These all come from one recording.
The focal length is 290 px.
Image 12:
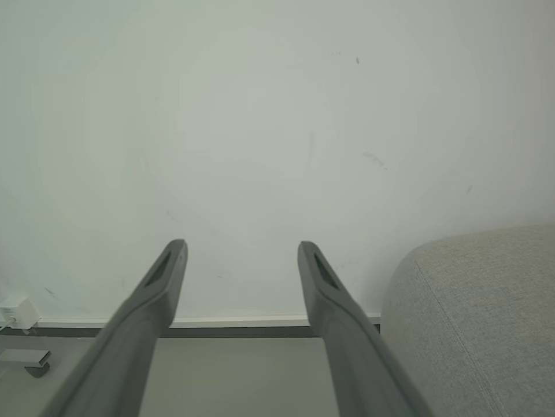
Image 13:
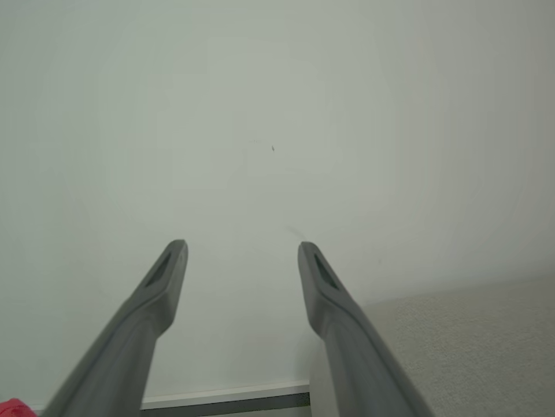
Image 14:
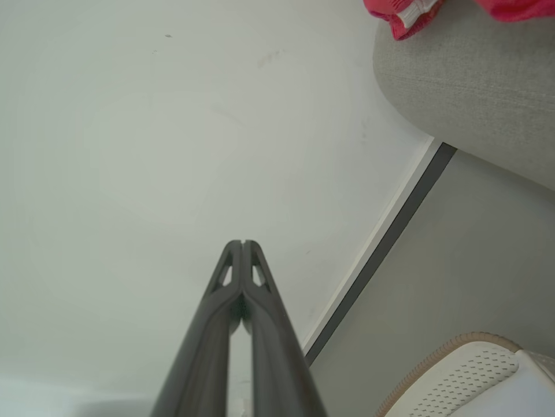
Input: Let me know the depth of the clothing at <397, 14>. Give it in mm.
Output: 237 millimeters
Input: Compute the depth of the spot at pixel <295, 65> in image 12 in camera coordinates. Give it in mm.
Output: 485 millimeters
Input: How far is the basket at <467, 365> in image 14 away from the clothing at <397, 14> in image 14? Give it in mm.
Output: 424 millimeters
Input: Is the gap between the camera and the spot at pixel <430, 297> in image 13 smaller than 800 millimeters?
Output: Yep
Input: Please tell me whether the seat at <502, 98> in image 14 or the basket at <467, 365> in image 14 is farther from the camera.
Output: The basket
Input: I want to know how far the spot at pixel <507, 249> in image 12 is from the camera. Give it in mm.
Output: 368 millimeters
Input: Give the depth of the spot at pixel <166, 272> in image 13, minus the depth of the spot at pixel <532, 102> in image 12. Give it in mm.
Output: -392 millimeters
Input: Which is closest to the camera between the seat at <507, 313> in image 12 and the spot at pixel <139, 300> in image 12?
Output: The spot at pixel <139, 300> in image 12
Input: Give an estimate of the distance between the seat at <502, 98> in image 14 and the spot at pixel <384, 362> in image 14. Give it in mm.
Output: 614 millimeters
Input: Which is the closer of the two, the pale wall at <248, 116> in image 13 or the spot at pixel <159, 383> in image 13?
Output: The pale wall at <248, 116> in image 13
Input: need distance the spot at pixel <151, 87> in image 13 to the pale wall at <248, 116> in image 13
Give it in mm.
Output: 171 millimeters
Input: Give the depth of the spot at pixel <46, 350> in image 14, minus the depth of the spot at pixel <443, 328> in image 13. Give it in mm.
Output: 338 millimeters
